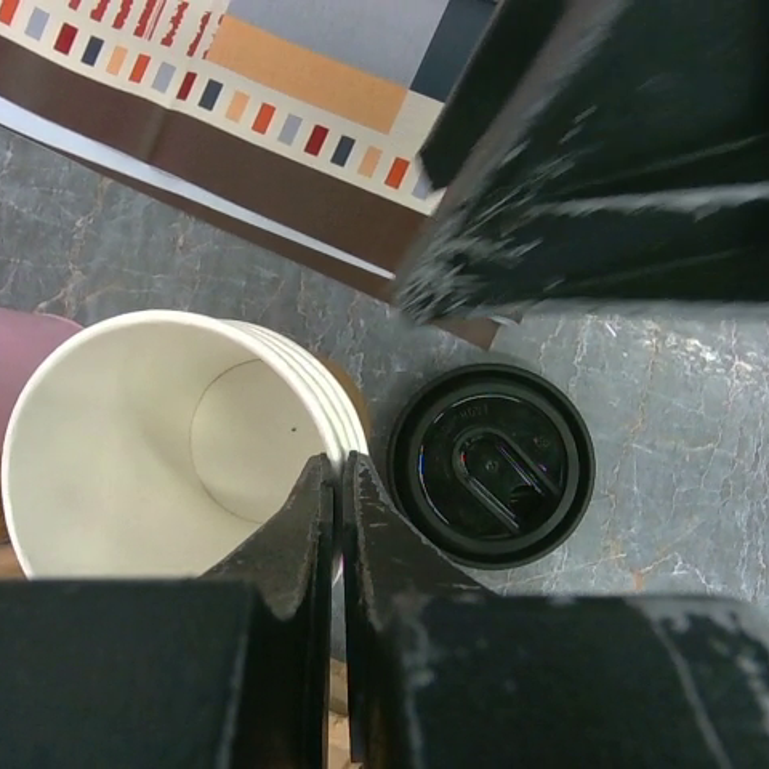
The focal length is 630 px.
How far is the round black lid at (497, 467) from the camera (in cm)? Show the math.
Actual size ≈ 8.7 cm
Opposite edges: (421, 391), (566, 536)
Apparent size = √((566 − 421)² + (536 − 391)²) = 205 px
Depth = focal length × actual size / apparent size = 630 × 8.7 / 205 = 26.7 cm
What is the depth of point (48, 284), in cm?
32.0
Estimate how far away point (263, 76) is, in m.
0.302
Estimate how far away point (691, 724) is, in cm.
2.9
